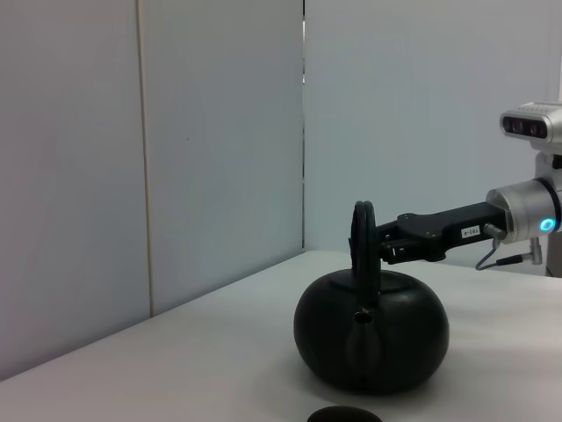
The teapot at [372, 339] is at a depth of 39 centimeters.
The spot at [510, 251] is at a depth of 83 centimeters.
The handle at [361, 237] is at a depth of 43 centimeters.
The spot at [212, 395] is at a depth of 45 centimeters.
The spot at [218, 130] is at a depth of 73 centimeters.
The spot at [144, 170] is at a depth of 62 centimeters.
